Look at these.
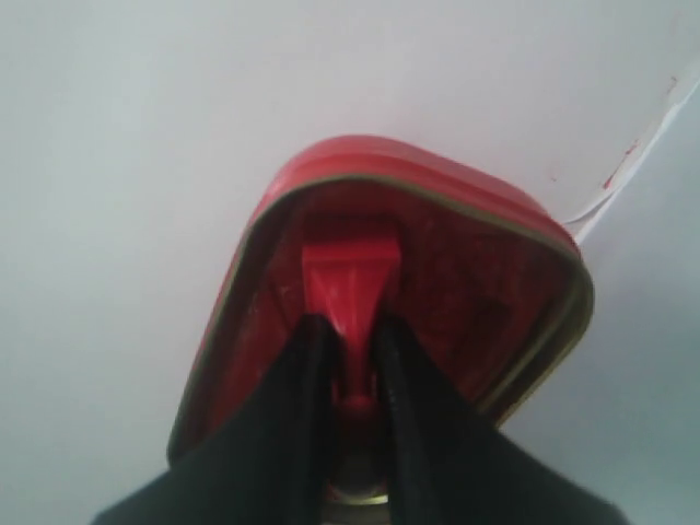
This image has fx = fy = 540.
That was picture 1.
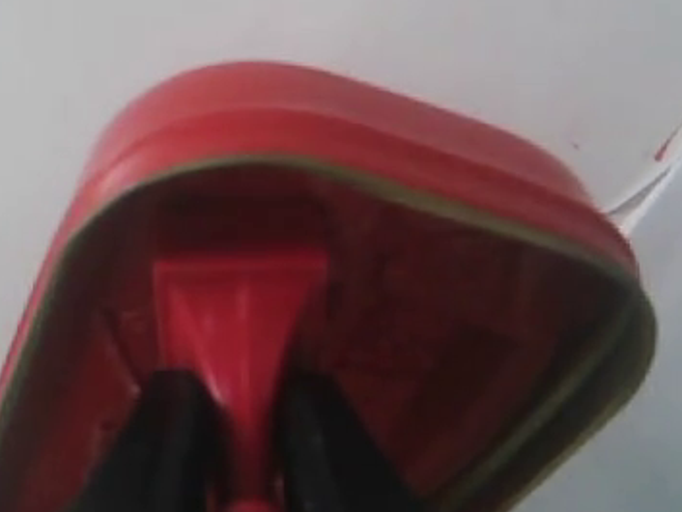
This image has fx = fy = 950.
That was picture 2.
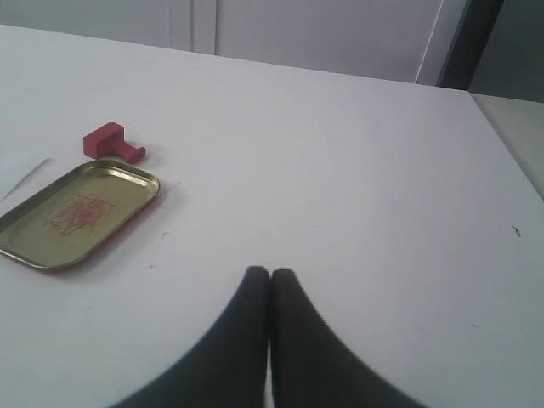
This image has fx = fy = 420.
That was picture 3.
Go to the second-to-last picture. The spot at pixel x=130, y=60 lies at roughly nineteen centimetres from the camera.
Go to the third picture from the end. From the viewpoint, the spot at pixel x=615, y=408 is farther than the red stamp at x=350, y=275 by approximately eight centimetres.
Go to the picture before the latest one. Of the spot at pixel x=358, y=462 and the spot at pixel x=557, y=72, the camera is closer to the spot at pixel x=358, y=462.
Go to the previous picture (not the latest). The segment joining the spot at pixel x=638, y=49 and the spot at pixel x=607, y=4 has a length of one centimetre.
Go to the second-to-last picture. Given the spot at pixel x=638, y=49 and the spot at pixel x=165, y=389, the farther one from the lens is the spot at pixel x=638, y=49.
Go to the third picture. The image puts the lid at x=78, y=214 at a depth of thirty-seven centimetres.
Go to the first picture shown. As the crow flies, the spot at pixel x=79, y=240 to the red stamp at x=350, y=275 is twelve centimetres.
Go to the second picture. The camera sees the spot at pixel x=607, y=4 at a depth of twenty centimetres.
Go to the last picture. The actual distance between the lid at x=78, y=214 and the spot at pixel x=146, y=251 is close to eight centimetres.
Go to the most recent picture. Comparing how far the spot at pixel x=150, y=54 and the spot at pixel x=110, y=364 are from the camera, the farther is the spot at pixel x=150, y=54.
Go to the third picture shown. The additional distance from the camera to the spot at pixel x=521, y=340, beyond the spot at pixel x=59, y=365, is four centimetres.
